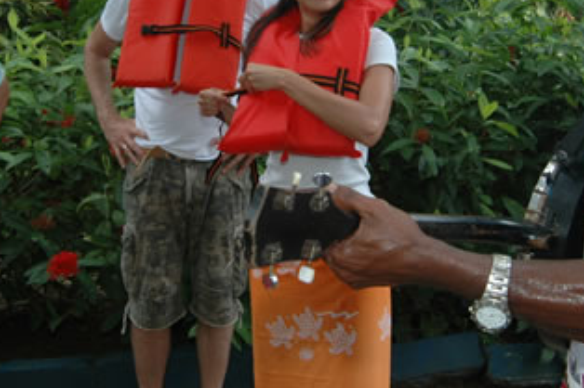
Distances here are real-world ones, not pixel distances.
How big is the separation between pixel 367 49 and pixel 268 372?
3.55 feet

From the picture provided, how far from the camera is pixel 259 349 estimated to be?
2807 millimetres

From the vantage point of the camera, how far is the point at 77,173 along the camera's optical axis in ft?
12.7

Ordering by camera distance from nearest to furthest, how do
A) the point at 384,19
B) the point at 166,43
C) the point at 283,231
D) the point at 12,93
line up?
1. the point at 283,231
2. the point at 166,43
3. the point at 12,93
4. the point at 384,19

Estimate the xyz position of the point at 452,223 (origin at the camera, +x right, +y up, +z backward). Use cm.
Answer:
(27, -5, -148)

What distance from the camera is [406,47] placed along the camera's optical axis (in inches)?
161

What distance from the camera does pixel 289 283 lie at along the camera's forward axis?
2.70m

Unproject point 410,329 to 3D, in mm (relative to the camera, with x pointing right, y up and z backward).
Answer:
(571, -651, -4326)

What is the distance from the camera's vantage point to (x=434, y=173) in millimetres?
3745

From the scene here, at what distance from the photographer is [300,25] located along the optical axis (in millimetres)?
2991

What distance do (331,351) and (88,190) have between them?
168 cm

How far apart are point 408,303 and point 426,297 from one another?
11cm

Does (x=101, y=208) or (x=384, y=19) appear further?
(x=384, y=19)

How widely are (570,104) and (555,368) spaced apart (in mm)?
1252

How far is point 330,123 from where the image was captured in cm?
273

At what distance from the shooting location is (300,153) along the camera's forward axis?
2.83 metres

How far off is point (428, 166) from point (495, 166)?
574mm

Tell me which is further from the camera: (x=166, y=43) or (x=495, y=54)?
(x=495, y=54)

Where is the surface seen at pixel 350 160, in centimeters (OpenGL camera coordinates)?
(19, 11, -289)

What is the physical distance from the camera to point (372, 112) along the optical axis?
2775 millimetres

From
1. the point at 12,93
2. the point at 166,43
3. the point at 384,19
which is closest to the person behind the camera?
the point at 166,43

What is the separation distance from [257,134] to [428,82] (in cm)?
152
